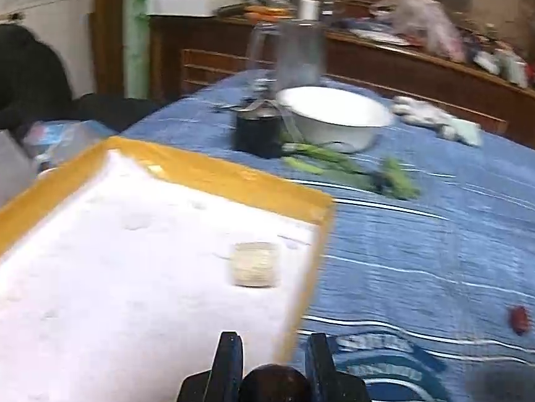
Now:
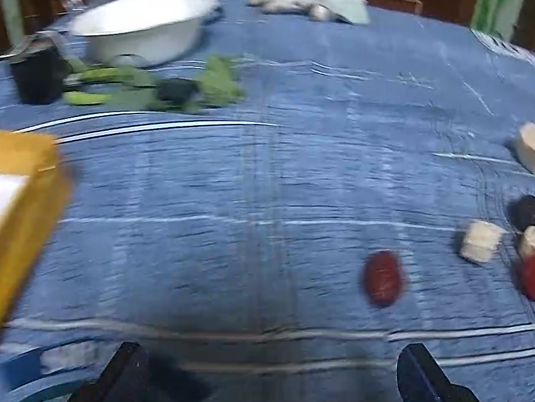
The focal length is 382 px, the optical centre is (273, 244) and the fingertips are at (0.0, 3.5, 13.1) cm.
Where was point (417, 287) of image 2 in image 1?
[533, 328]
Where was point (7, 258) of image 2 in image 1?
[313, 271]
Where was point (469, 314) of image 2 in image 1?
out of view
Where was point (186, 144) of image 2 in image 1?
[400, 223]
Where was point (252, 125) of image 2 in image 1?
[443, 219]
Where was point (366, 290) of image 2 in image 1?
[511, 325]
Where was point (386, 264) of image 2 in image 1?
[520, 314]
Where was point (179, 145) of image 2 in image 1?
[395, 222]
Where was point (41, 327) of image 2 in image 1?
[331, 322]
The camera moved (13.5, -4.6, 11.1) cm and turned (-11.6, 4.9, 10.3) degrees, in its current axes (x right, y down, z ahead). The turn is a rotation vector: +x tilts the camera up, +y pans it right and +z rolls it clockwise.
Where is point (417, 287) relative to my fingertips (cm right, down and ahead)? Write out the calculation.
Match in image 1: (533, 328)
Lens distortion: too large to triangulate
Depth by eye: about 18.5 cm
Right of the camera: about 7.4 cm
Down from the camera: about 2.2 cm
Offset = (right, down, depth) - fingertips = (7.4, 2.2, 18.5) - (0.0, 3.5, 13.1) = (7.4, -1.3, 5.4) cm
Between the fingers? no
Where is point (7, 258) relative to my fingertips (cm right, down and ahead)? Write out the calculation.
Match in image 1: (313, 271)
Lens distortion: too large to triangulate
Depth by eye: about 15.4 cm
Right of the camera: about -13.0 cm
Down from the camera: about 0.7 cm
Offset = (right, down, depth) - fingertips = (-13.0, 0.7, 15.4) - (0.0, 3.5, 13.1) = (-13.0, -2.8, 2.3) cm
Between the fingers? no
